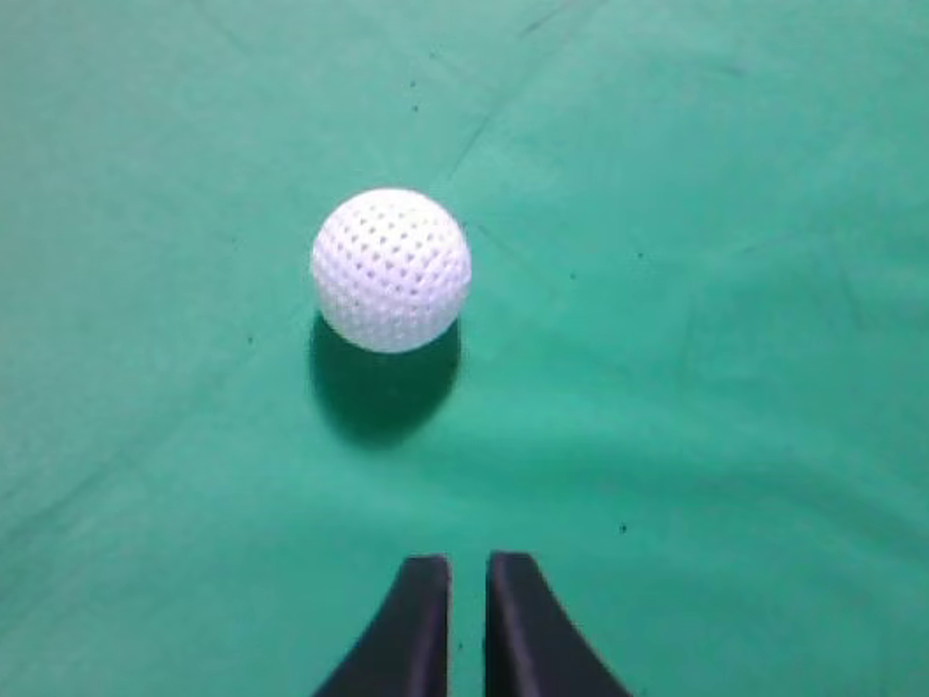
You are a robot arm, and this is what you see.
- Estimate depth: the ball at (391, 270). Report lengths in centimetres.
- Approximately 19.1 cm
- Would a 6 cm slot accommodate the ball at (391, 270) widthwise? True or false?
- True
